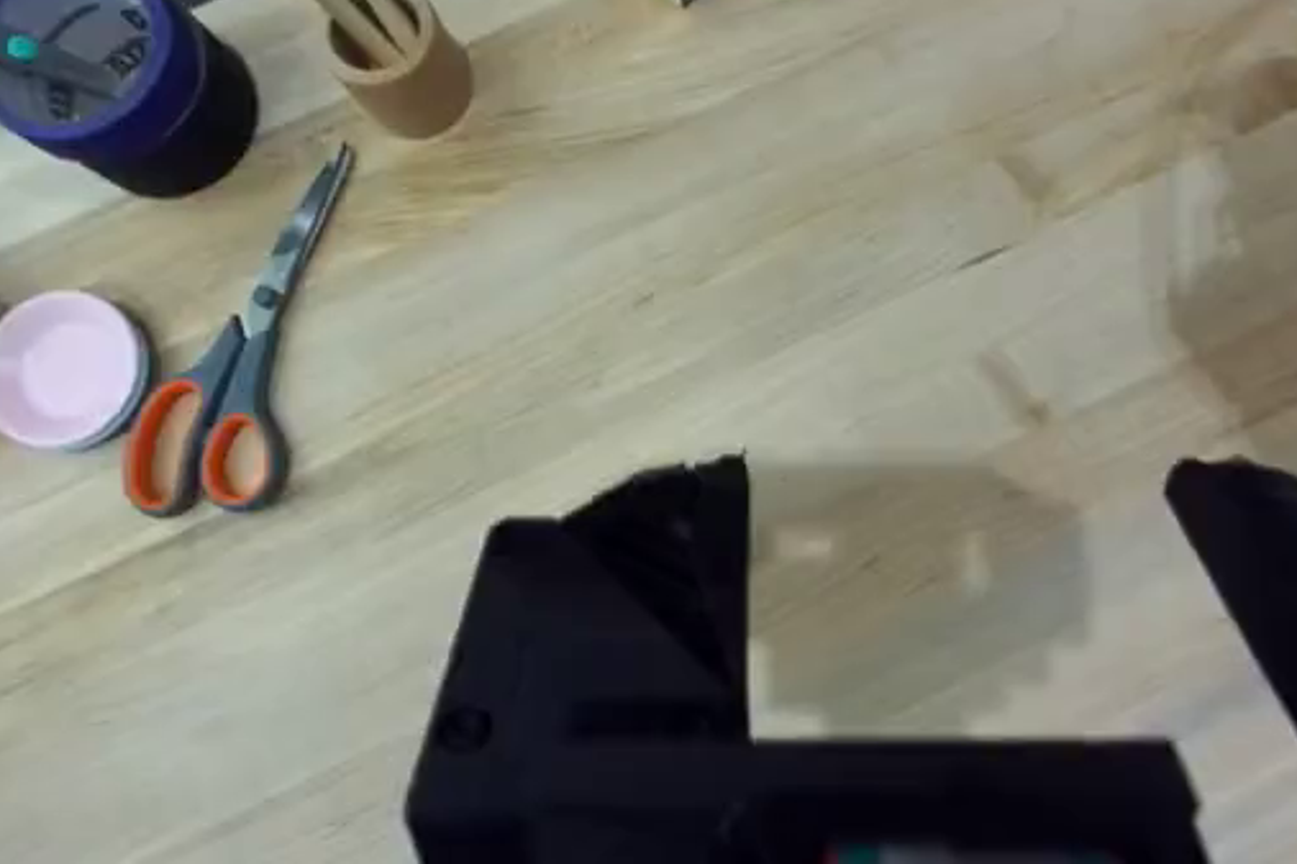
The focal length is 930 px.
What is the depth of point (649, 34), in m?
0.51
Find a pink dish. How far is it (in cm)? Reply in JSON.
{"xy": [65, 355], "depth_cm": 47.5}
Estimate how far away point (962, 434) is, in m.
0.47
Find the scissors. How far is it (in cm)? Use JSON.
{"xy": [206, 414], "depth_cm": 46.6}
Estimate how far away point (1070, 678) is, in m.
0.44
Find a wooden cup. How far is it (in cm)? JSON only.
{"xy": [411, 93], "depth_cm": 46.3}
